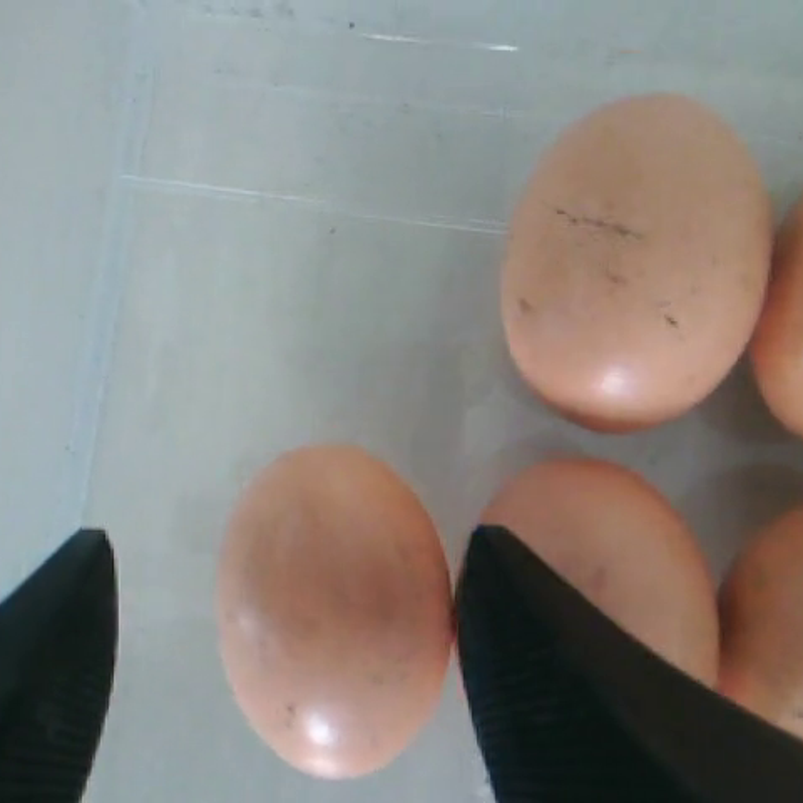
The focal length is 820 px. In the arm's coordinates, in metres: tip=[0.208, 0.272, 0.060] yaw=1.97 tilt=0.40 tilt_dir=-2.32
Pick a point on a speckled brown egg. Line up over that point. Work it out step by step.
Speckled brown egg: at (792, 338)
Where the gripper would land: (302, 566)
Gap right in the image ≈ 0.078 m
Gap up in the image ≈ 0.039 m
Image right, in the arm's axes = (cos(yaw), sin(yaw)) = (cos(1.97), sin(1.97)) = (-0.389, 0.921)
Image up, in the arm's axes = (-sin(yaw), cos(yaw)) = (-0.921, -0.389)
Move = gap right · image right + gap up · image up = 0.078 · (-0.389, 0.921) + 0.039 · (-0.921, -0.389) = (-0.066, 0.057) m
Target = tip + move = (0.208, 0.272) + (-0.066, 0.057) = (0.142, 0.329) m
Distance to move = √((-0.066)² + 0.057²) = 0.087 m
Lined up to begin with (within 0.02 m)? 0.087 ≥ 0.02, so no
